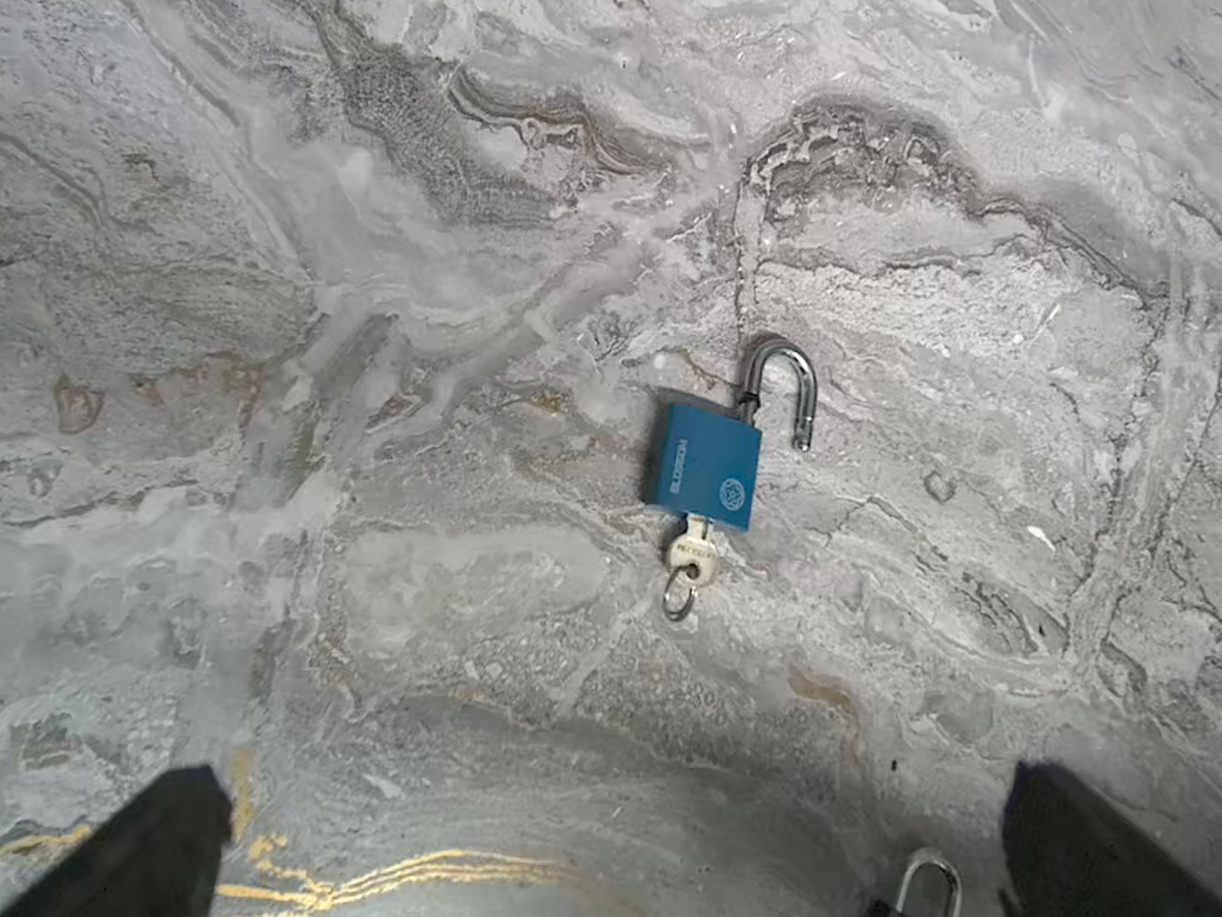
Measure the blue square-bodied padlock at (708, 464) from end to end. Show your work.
True span ≈ 3.4 cm
Opposite edges: (696, 514), (721, 413)
Span in the image = √((721 − 696)² + (514 − 413)²) = 104 px
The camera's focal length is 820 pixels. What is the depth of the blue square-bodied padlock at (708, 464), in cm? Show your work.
Depth = focal length × true span / span in the image = 820 × 3.4 / 104 = 26.8 cm
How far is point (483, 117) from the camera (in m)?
0.302
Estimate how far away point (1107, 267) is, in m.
0.382
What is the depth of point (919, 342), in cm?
33.9
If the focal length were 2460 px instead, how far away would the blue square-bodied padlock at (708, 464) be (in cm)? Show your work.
Depth = focal length × true span / span in the image = 2460 × 3.4 / 104 = 80.4 cm
